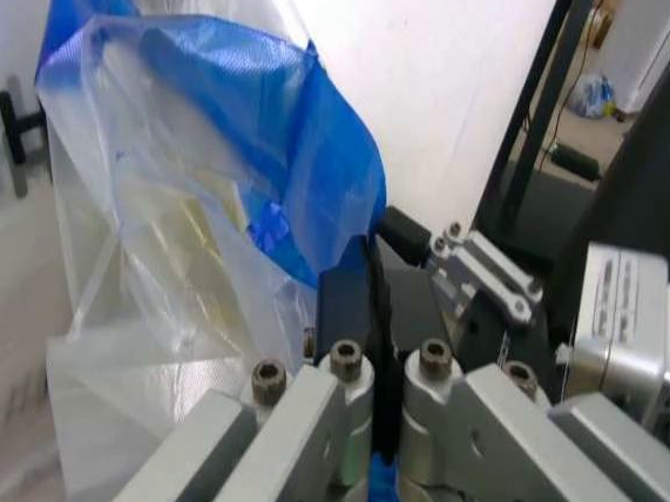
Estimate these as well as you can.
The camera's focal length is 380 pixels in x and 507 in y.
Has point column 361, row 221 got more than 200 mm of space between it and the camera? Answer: no
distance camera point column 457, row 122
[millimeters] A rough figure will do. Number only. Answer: 493
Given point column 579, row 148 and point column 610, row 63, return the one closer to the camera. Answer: point column 579, row 148
